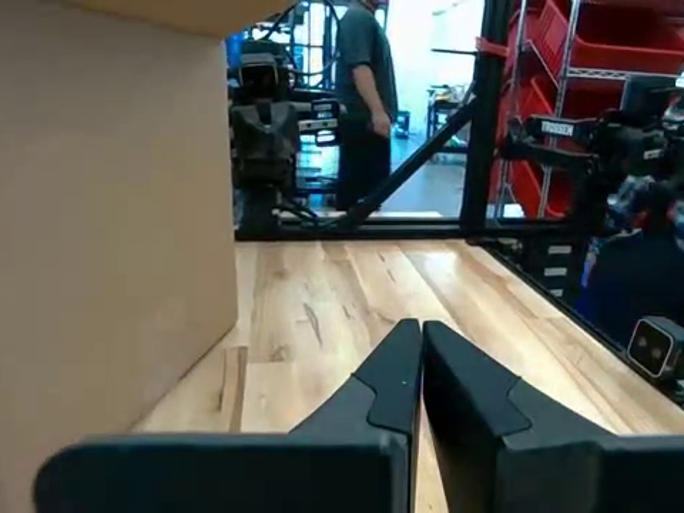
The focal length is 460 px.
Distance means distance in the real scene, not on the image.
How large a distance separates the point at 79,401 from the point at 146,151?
6.43 inches

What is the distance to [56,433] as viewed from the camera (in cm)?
27.9

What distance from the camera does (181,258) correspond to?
37.9 cm

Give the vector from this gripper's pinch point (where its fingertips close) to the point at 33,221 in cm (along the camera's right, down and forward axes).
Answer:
(-17.4, -3.7, 13.6)

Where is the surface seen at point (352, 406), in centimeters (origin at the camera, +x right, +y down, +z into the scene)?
(0.2, 2.1, 6.5)

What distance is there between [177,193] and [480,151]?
0.543m

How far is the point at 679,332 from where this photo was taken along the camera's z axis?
399mm

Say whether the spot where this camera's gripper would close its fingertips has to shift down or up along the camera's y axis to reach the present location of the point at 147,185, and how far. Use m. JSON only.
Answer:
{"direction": "up", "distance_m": 0.068}

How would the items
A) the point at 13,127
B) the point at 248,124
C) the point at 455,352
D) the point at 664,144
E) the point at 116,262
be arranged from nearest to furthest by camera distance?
the point at 455,352, the point at 13,127, the point at 116,262, the point at 248,124, the point at 664,144

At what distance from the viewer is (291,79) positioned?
60.1cm

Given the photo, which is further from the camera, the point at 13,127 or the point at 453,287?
the point at 453,287

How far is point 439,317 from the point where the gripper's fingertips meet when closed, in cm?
42.5

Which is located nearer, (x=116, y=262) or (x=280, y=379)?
(x=116, y=262)

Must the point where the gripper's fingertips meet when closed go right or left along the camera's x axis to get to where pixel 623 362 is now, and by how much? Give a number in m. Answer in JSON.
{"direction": "right", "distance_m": 0.262}

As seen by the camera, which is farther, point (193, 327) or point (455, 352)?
point (193, 327)

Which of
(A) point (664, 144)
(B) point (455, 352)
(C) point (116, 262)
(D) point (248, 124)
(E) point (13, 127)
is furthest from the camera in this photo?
(A) point (664, 144)

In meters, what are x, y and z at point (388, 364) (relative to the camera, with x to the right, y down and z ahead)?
(0.008, 0.019, 0.079)

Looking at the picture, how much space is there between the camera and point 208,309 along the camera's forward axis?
43.3 cm

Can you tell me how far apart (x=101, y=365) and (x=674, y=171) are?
859 millimetres

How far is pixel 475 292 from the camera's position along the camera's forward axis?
0.587 m

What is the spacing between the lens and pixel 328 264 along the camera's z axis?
66.5 centimetres

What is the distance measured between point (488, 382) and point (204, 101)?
0.372 metres

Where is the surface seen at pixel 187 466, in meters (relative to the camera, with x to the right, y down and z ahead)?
(-0.011, 0.016, 0.035)

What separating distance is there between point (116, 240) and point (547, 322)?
0.443 m

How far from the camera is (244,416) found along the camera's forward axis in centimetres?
36.1

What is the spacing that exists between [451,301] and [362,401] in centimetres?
51.4

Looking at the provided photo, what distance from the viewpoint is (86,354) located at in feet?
0.967
